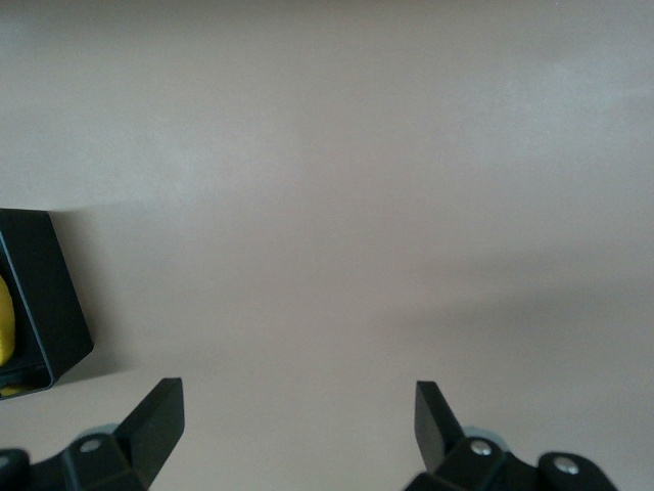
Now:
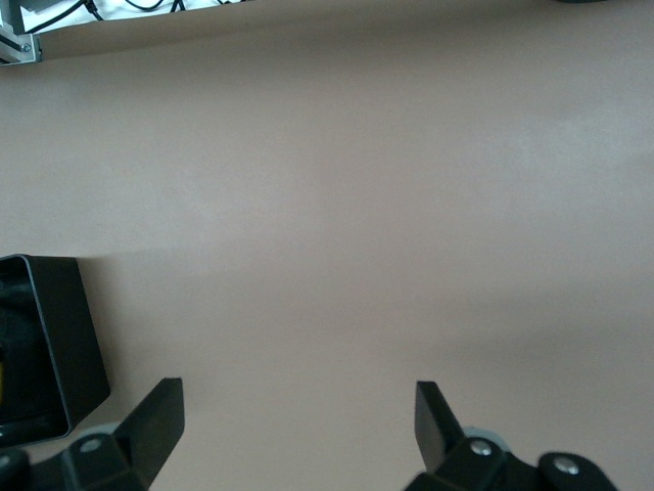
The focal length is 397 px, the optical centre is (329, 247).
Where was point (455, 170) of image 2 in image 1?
[440, 115]
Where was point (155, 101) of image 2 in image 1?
[122, 41]
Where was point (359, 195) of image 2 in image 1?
[341, 142]
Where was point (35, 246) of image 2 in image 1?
[2, 198]
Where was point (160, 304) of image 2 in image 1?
[140, 258]
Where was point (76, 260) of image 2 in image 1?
[47, 213]
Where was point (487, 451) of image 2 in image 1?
on the gripper
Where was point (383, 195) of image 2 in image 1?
[367, 142]
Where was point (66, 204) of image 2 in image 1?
[33, 154]
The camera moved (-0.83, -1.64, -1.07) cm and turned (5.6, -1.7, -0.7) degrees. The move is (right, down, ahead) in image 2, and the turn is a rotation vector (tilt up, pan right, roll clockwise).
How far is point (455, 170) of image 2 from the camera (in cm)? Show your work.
Match in image 1: (440, 115)
Lens distortion: small
Without the rotation = (440, 115) rotated by (-5.6, 1.7, 0.7) degrees = (451, 157)
Disparity in y = 157 - 170 = -13 px
Pixels from centre = 157 - 247 = -90 px
Depth = (focal length · move down - pixels from centre · move ahead) / disparity = (397 · (-1.64) - (-90) · (-1.07)) / (-13) = (-651.08 - 96.3) / (-13) = -747.38 / (-13) = 57.5 cm
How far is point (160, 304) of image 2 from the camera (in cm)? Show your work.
Match in image 1: (140, 258)
Lens distortion: small
Without the rotation = (140, 258) rotated by (-5.6, 1.7, 0.7) degrees = (153, 294)
Disparity in y = 294 - 304 = -10 px
Pixels from centre = 294 - 247 = 47 px
Depth = (focal length · move down - pixels from centre · move ahead) / disparity = (397 · (-1.64) - 47 · (-1.07)) / (-10) = (-651.08 - (-50.29)) / (-10) = -600.79 / (-10) = 60.1 cm
